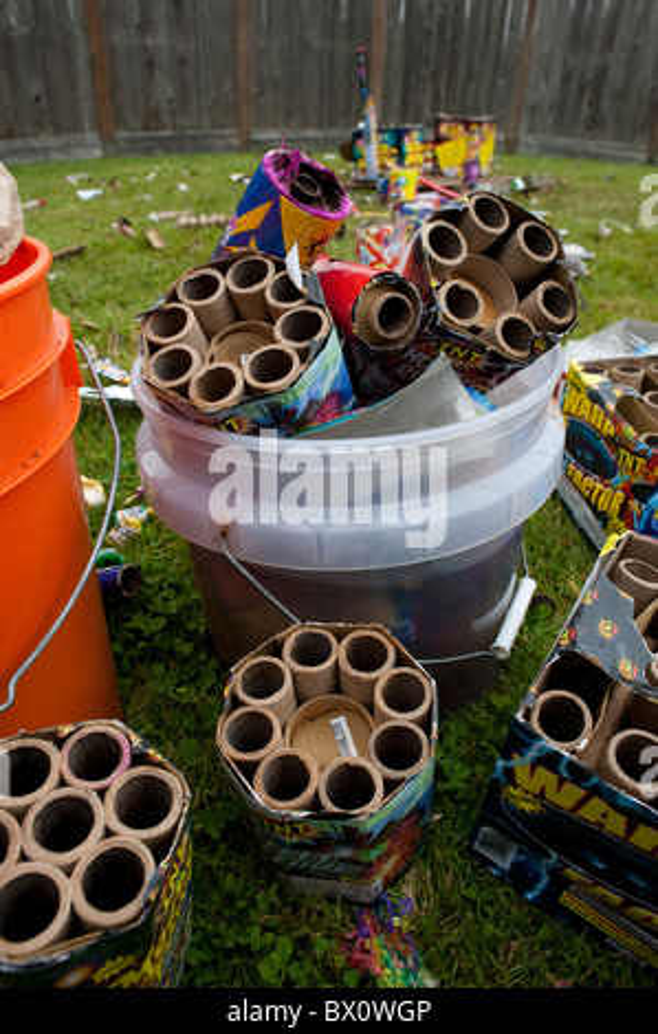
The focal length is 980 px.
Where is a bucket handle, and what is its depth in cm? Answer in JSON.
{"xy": [489, 652], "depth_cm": 72.1}
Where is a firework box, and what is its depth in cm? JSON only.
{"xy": [340, 834], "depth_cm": 54.4}
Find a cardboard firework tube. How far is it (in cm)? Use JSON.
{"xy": [111, 883], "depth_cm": 49.6}
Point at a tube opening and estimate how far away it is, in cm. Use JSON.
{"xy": [113, 878], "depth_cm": 49.5}
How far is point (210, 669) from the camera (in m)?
0.77
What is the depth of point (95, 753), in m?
0.54
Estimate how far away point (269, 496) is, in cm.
61.3
